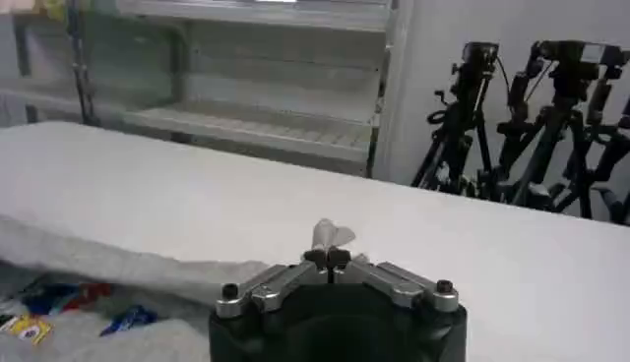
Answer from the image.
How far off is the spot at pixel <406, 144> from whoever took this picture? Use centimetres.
140.5 centimetres
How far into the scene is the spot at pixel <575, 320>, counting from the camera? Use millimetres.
304 millimetres
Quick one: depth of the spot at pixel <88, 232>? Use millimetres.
368 millimetres
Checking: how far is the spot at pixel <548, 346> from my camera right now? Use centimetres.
27.1 centimetres
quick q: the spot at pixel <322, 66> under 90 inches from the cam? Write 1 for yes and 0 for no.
1
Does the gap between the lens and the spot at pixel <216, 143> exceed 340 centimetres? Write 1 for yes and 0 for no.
0
